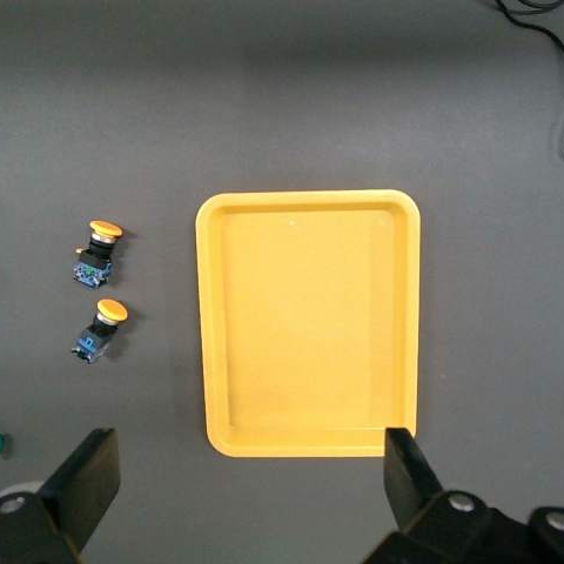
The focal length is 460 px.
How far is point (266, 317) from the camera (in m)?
0.585
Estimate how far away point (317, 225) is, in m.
0.565
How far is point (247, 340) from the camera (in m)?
0.591
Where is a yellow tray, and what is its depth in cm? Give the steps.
Location: (303, 323)
Endpoints: (307, 192), (307, 456)
Apparent size = 456 − 192 = 264 px
Actual size ≈ 33.6 cm
Distance = focal length × actual size ÷ apparent size = 460 × 33.6 ÷ 264 = 58.5 cm
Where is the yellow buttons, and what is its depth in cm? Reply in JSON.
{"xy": [100, 253], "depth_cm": 56.3}
